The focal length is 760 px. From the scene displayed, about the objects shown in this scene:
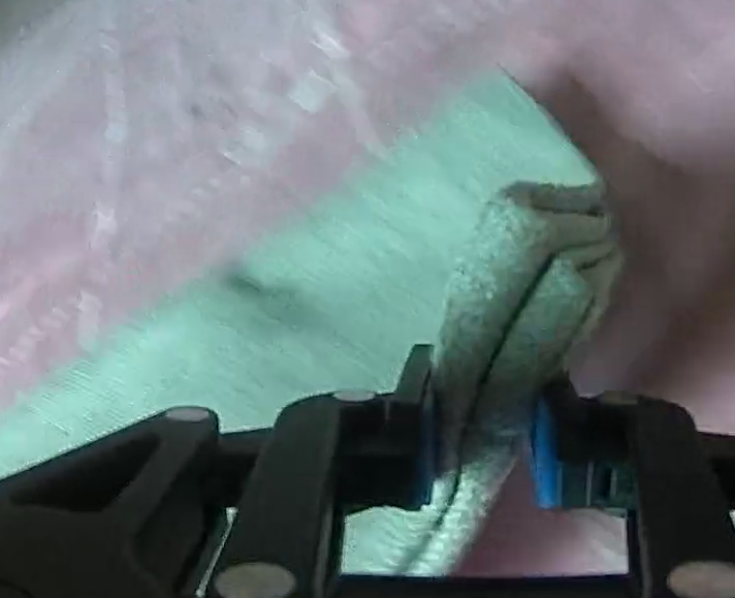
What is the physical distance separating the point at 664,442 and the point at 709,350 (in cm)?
9.9

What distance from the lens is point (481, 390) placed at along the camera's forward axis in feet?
0.402

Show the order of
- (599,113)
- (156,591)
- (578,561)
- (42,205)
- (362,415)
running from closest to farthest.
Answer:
1. (156,591)
2. (362,415)
3. (578,561)
4. (599,113)
5. (42,205)

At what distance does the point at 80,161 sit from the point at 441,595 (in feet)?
1.552

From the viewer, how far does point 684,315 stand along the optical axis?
0.600 feet

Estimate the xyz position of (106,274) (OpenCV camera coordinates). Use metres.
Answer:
(-0.131, -0.009, 0.369)

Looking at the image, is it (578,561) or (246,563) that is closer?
(246,563)

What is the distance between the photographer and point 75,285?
0.382m

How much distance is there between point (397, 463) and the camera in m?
0.102

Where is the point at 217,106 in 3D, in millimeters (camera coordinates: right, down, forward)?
(-85, -103, 410)

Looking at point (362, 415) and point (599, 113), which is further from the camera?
point (599, 113)

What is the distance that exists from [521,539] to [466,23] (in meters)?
0.240

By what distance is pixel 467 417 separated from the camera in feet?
0.408

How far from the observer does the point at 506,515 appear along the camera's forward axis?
15.8 centimetres

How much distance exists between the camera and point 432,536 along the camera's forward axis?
14.0cm

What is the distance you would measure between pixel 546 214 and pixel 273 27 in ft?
1.196

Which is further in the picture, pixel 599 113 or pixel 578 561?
pixel 599 113

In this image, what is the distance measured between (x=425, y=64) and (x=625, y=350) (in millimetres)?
179

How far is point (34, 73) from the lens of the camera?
2.235 ft

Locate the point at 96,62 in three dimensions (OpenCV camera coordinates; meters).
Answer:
(-0.229, -0.186, 0.585)

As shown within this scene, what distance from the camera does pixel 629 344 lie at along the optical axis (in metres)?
0.188

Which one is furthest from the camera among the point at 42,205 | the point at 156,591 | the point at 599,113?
the point at 42,205

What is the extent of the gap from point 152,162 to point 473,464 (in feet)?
1.098
